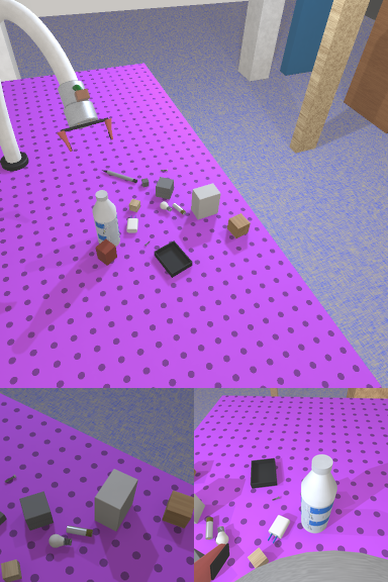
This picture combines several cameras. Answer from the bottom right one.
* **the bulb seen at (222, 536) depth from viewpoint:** 13.8 inches
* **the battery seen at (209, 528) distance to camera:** 14.8 inches
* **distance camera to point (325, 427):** 24.1 inches
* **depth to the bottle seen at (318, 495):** 10.1 inches
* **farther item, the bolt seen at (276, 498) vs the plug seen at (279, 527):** the bolt
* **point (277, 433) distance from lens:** 23.7 inches
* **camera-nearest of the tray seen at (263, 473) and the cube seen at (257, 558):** the cube
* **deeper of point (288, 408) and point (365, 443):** point (288, 408)
